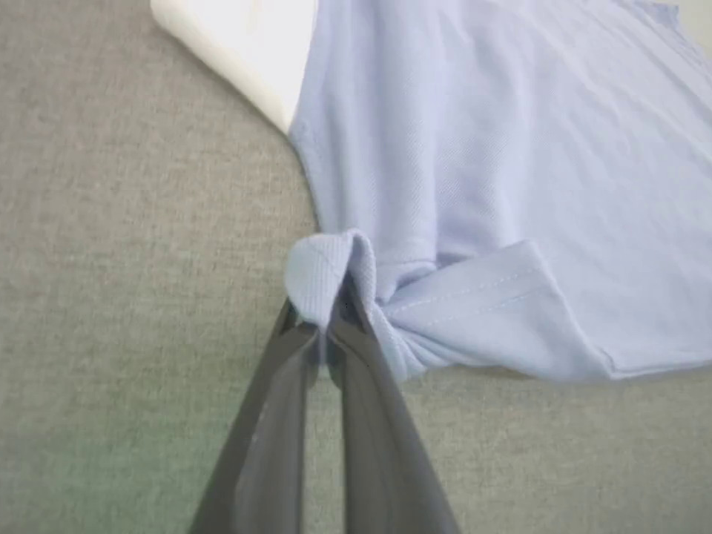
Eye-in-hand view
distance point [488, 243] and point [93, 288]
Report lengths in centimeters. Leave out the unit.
15.4
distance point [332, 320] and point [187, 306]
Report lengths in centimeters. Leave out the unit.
6.1
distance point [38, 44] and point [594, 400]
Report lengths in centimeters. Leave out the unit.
28.0
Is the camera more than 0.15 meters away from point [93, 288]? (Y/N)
N
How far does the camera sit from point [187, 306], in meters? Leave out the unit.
0.119
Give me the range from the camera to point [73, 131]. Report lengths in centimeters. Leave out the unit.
11.9
